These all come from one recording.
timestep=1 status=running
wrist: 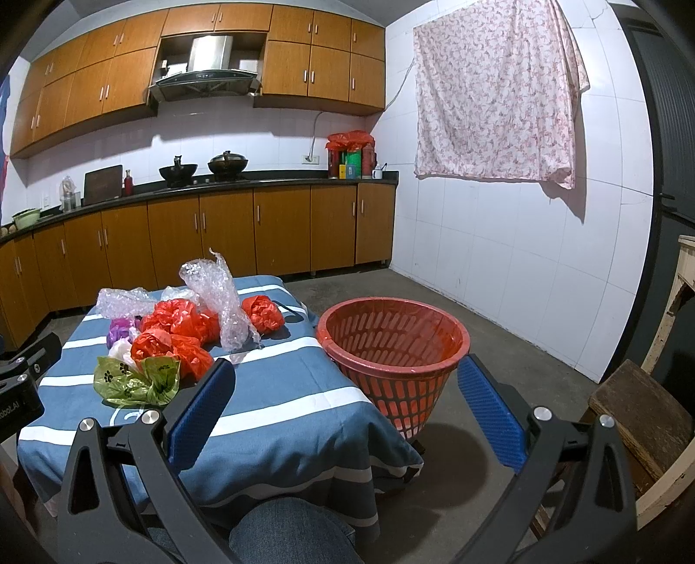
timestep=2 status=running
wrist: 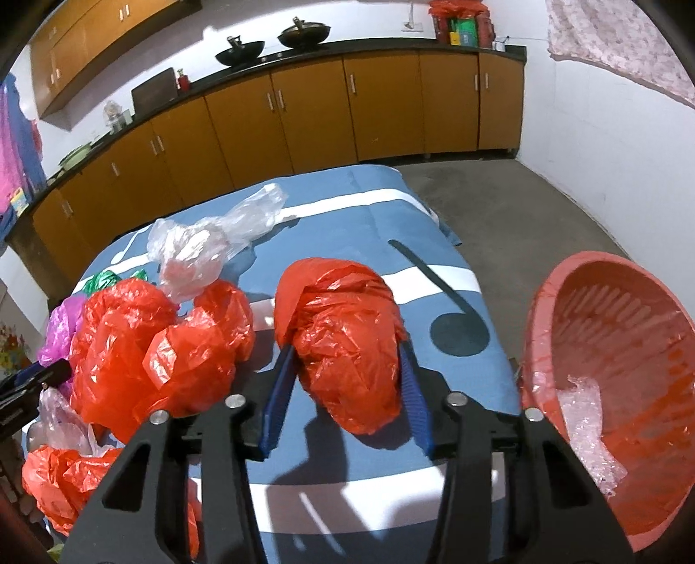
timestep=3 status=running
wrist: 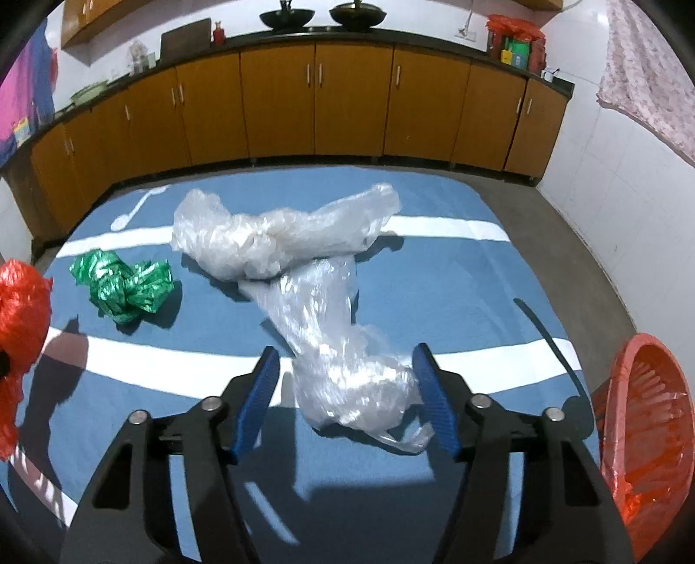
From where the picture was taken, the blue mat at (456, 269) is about 0.6 ft away.
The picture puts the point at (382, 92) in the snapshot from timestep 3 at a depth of 3.6 ft.
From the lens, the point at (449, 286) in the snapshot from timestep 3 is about 0.6 ft away.
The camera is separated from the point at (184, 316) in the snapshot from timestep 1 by 1.2 ft.
